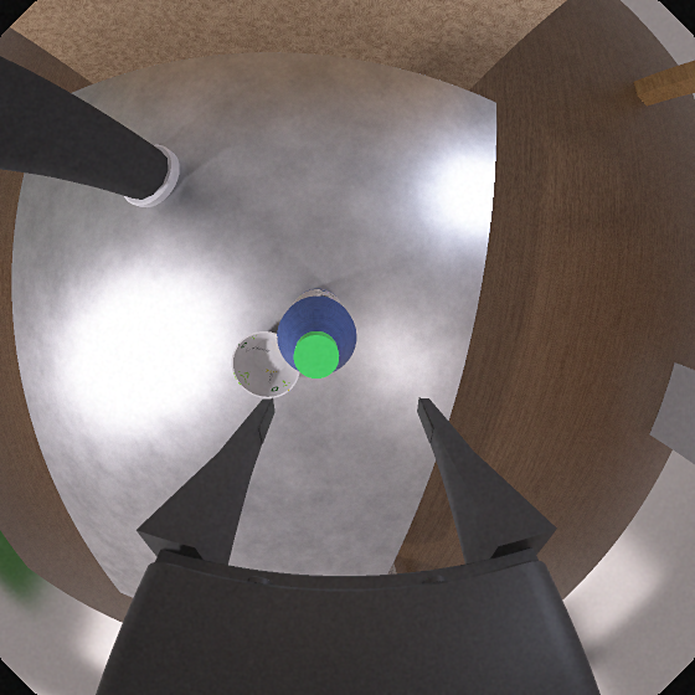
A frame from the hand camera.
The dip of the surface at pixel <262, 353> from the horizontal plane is 0°.
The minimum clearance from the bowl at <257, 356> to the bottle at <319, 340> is 0.006m.
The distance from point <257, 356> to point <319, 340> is 0.210m.
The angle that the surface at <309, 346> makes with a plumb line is 90°.
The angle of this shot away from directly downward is 16°.
